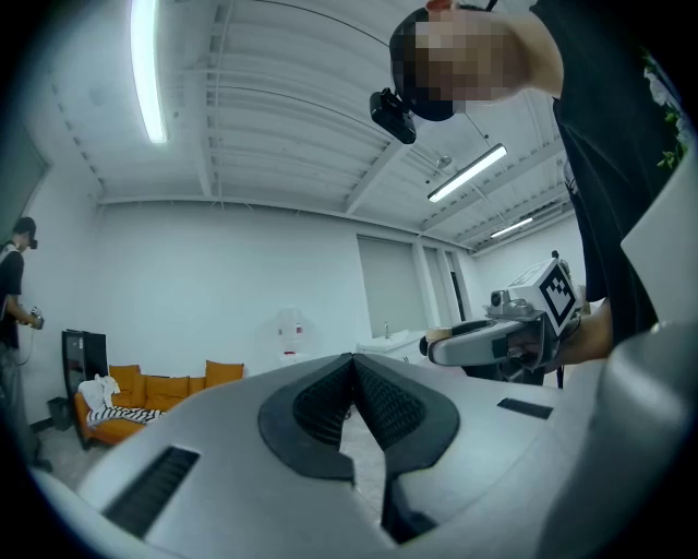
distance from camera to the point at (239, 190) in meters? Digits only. 1.85
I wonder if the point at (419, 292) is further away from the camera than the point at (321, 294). yes
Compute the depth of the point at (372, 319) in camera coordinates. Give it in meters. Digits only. 2.64
